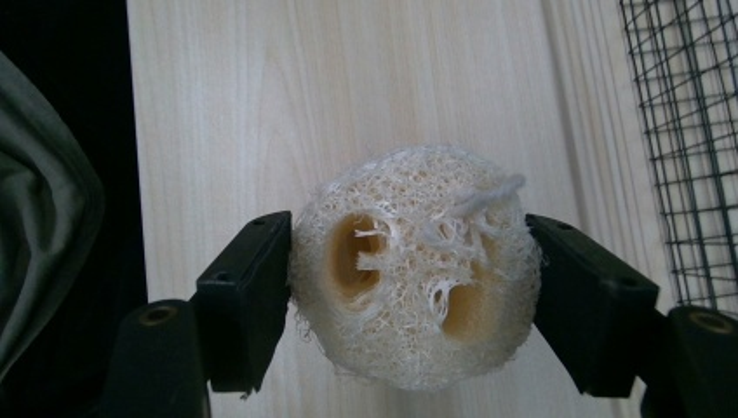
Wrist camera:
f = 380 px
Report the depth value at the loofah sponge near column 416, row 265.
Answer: 8.3 cm
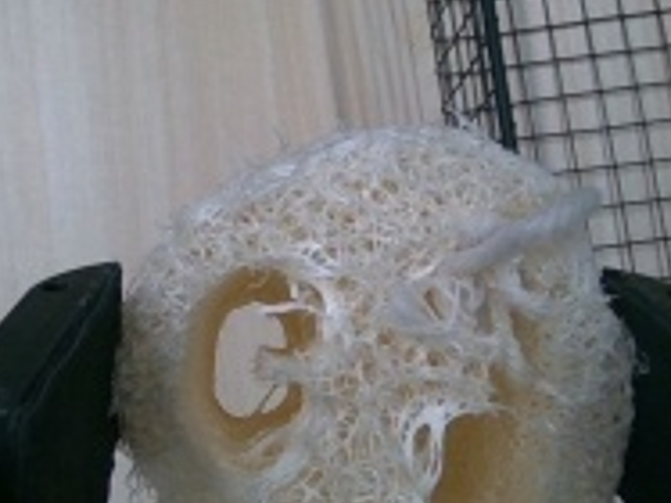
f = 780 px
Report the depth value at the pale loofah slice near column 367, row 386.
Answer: 8.3 cm
